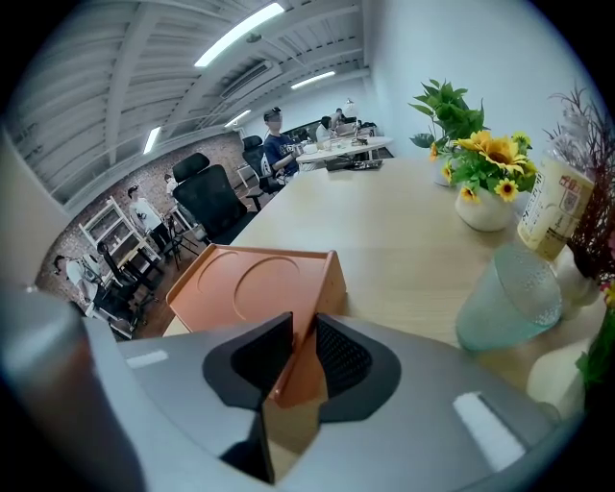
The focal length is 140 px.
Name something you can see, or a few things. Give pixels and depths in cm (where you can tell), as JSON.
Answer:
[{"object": "bottle", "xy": [550, 208]}, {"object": "box", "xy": [253, 285], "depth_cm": 15.7}, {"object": "green glass tumbler", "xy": [509, 302]}]

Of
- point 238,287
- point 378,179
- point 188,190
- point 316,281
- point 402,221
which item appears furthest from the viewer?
point 188,190

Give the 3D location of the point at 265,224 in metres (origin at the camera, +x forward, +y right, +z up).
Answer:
(0.439, -0.130, 0.055)

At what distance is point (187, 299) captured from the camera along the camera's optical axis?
175 millimetres

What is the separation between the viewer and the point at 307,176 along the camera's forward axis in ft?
2.321

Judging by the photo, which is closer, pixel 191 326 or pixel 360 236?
pixel 191 326

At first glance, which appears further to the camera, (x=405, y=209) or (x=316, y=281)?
(x=405, y=209)

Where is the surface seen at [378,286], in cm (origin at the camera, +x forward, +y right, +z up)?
(18.7, 10.0, -6.4)

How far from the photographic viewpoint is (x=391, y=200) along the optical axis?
0.330 meters

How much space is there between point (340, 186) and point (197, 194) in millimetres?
1253

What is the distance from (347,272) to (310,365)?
0.479ft

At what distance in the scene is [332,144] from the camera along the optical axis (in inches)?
46.85

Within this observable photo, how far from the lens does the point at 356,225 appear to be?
30.1 centimetres

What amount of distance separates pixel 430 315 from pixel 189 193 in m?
1.552

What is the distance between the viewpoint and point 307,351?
10.7 centimetres

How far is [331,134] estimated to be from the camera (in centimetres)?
267.8

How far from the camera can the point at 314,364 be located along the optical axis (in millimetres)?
107

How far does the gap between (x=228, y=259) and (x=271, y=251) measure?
8.6 cm
